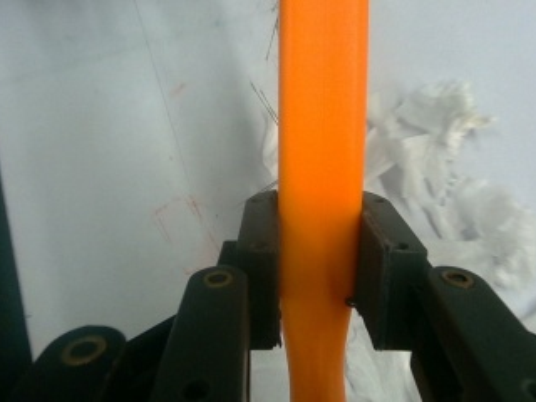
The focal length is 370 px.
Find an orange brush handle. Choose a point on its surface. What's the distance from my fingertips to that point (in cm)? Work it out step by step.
Where the fingertips would meet: at (311, 221), depth ≈ 11.2 cm
Orange brush handle: at (324, 24), depth ≈ 8.3 cm
Ahead = object depth - fingertip depth = 8.3 - 11.2 = -2.9 cm
Right of the fingertips ≈ 0.1 cm
Down from the fingertips ≈ -4.7 cm
Straight-line distance = √(ahead² + right² + down²) = √((-2.9)² + 0.1² + (-4.7)²) = 5.5 cm
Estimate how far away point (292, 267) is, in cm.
9.4
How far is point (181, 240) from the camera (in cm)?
21.5
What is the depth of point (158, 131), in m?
0.232
